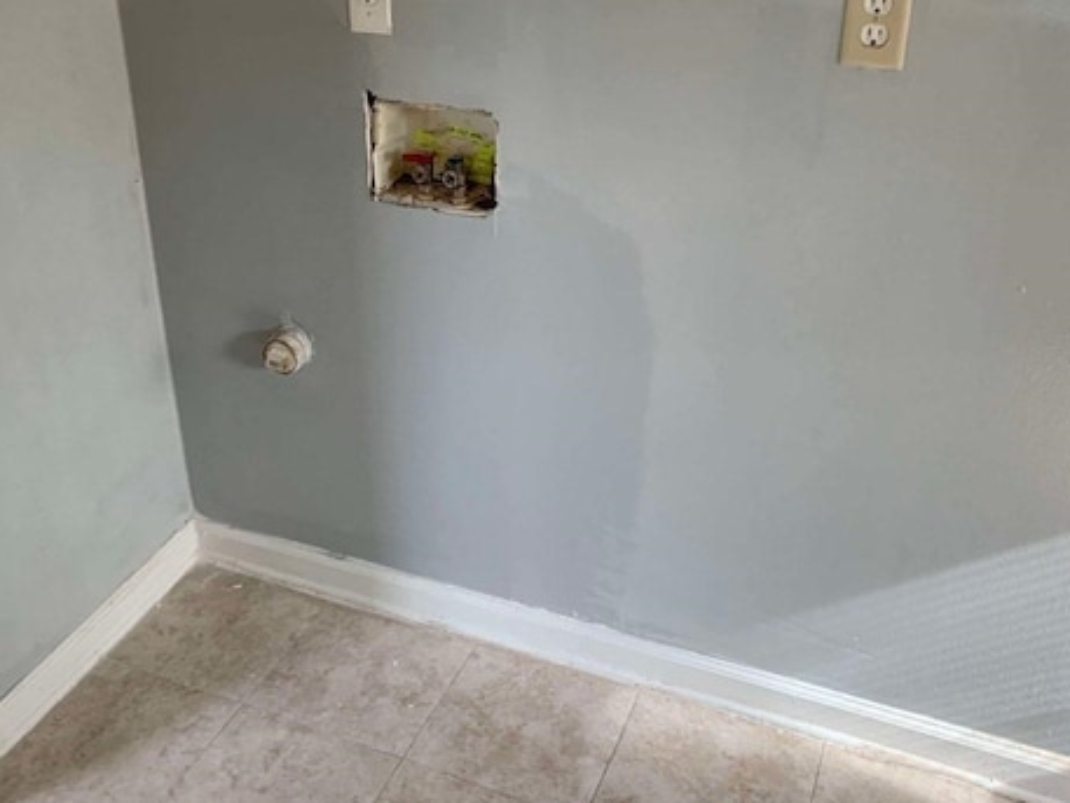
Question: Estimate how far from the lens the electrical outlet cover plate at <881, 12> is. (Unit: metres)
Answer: roughly 1.70 m

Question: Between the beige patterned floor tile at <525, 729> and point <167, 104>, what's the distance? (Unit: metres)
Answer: roughly 0.99 m

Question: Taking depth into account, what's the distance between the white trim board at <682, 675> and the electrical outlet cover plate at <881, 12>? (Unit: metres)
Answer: roughly 0.98 m

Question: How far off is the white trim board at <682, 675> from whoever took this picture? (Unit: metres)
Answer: roughly 2.15 m

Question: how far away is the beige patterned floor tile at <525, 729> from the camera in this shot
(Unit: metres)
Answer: roughly 2.10 m

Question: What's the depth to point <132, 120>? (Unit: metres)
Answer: roughly 2.13 m

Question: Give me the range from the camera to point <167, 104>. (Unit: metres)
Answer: roughly 2.10 m

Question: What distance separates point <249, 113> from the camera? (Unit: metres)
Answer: roughly 2.05 m

